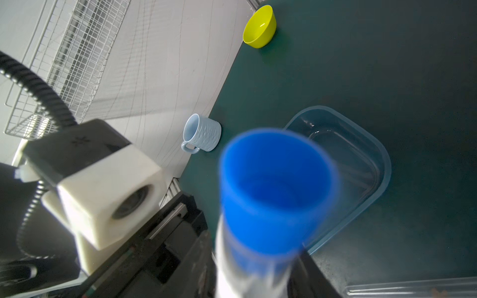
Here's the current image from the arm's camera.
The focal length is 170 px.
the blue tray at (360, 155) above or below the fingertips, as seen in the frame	Above.
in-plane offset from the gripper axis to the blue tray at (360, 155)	Right: 19 cm, then down: 5 cm.
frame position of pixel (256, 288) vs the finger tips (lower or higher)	Lower.
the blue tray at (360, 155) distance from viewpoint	27 cm.
